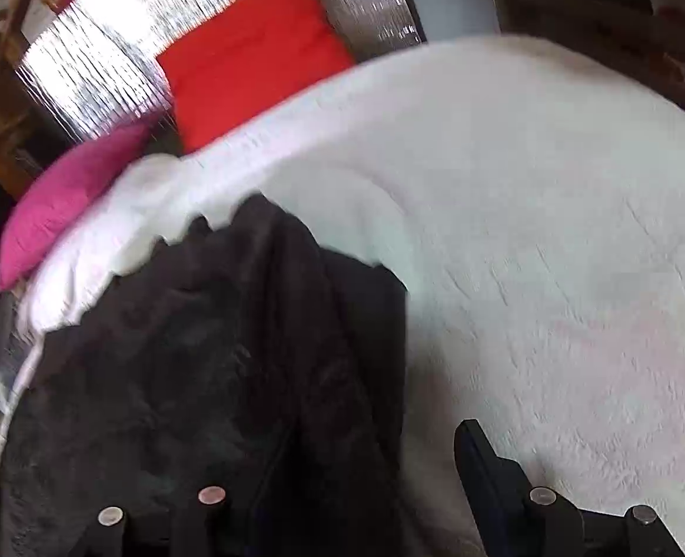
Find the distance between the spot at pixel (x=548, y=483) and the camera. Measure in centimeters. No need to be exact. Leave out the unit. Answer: 10
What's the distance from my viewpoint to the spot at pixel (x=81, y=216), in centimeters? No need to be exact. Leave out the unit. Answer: 54
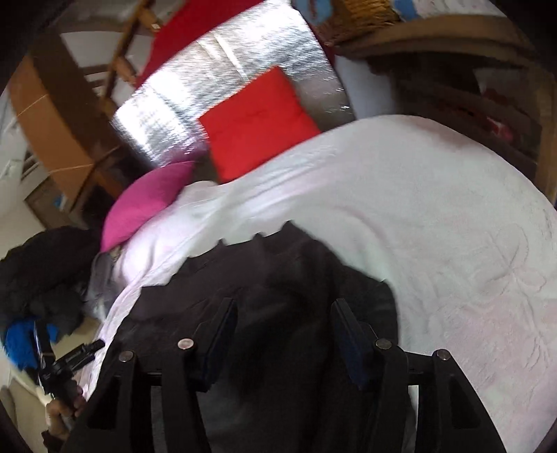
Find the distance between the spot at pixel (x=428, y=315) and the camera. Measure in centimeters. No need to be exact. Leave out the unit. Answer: 16
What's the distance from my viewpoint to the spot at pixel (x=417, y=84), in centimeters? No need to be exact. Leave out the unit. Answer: 52
